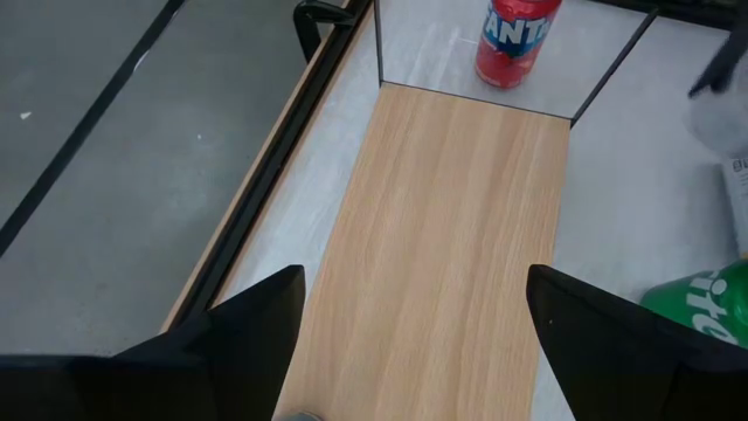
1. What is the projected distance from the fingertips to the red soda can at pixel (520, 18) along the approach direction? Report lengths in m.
The forward distance from the fingertips along the gripper's axis to the red soda can at pixel (520, 18) is 0.285 m.
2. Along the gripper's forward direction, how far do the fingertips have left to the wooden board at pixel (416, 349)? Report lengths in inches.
Along the tool axis, the wooden board at pixel (416, 349) sits beyond the tool tip by 6.2 in.
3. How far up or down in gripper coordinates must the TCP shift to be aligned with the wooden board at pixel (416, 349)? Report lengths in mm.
In the end effector's frame, the vertical correction needed to align with the wooden board at pixel (416, 349) is 155 mm down.
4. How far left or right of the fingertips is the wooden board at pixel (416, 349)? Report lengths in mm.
The off-center distance of the wooden board at pixel (416, 349) from the gripper centerline is 22 mm to the right.
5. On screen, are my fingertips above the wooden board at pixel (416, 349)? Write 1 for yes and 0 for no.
1.
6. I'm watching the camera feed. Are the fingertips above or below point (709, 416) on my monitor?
In the image, the fingertips are above point (709, 416).
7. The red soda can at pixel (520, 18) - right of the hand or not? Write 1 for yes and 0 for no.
1
